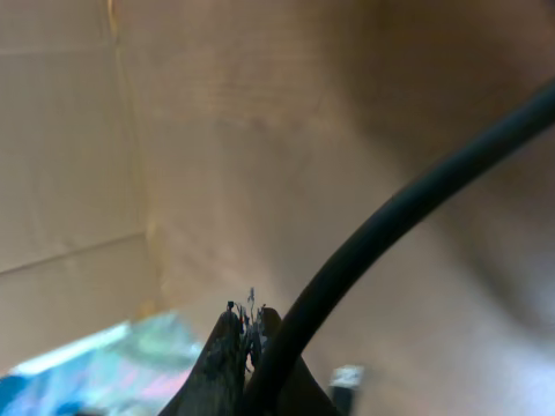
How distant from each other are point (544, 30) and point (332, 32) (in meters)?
0.127

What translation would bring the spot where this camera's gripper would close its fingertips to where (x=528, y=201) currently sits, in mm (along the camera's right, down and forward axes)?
(130, -37, 97)

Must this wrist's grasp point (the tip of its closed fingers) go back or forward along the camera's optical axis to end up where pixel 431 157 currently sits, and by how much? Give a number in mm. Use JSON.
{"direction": "forward", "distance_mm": 132}

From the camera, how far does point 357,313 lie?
31.9 centimetres

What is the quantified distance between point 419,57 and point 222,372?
0.679 ft

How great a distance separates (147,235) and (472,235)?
0.719 m

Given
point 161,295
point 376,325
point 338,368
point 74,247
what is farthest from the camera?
point 161,295

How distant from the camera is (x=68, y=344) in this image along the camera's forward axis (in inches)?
30.58

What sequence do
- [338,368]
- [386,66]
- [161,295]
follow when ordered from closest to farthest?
[386,66], [338,368], [161,295]

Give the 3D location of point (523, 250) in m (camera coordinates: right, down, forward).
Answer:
(0.123, 0.021, 0.200)

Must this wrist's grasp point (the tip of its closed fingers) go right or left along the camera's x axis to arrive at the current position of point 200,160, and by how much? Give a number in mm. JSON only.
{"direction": "left", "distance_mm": 95}

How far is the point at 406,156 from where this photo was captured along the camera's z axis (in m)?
0.240

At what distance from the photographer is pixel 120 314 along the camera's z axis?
2.724 feet

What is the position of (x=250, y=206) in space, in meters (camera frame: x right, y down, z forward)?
(-0.031, -0.002, 0.420)

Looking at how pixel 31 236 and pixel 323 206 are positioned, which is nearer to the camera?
pixel 323 206

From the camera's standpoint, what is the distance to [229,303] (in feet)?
1.806

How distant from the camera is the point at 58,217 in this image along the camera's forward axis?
69.7 cm

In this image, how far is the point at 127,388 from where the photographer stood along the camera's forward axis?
89.1cm

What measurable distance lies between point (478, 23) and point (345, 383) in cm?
30.8

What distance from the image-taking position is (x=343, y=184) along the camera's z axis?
0.292 m

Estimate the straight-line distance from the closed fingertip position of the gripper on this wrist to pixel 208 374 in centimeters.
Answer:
2.9

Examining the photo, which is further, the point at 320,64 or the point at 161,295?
the point at 161,295

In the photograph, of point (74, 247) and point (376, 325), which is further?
point (74, 247)

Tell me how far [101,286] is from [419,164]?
29.50 inches

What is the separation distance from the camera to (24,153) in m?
0.637

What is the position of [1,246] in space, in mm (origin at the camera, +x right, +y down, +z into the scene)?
(-516, 73, 651)

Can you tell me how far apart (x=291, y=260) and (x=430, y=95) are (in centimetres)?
21.2
